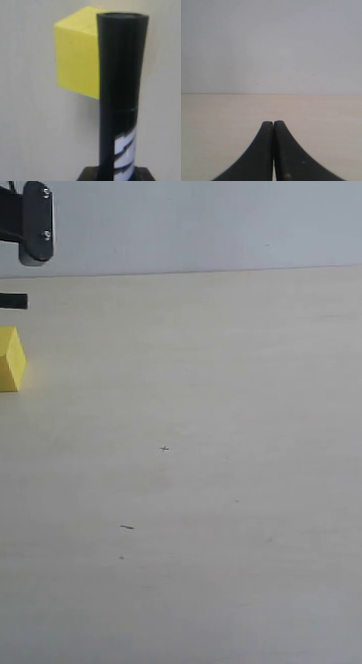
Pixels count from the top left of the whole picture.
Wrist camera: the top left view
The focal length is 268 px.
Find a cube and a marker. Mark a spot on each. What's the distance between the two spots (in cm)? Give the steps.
Cube: pixel (77, 57), depth: about 22.5 cm
Marker: pixel (119, 106), depth: about 8.6 cm
Gap across the image: about 5.6 cm
Depth gap = 22.5 - 8.6 = 13.9 cm
Straight-line distance = sqrt(gap across the image^2 + depth gap^2) = sqrt(5.6^2 + 13.9^2) = 15.0 cm
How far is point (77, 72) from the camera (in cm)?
23.5
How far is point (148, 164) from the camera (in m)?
0.351
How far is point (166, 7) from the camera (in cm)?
23.2
